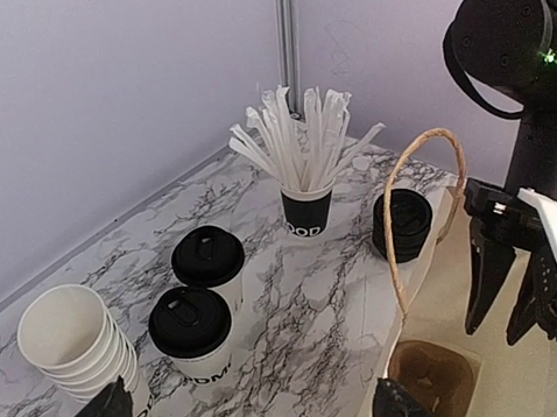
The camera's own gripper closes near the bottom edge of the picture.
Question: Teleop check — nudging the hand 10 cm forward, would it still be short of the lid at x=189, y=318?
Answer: yep

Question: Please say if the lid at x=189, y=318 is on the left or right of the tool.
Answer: Left.

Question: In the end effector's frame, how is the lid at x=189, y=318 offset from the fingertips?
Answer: 6.2 cm to the left, then 18.9 cm down, then 24.3 cm forward.

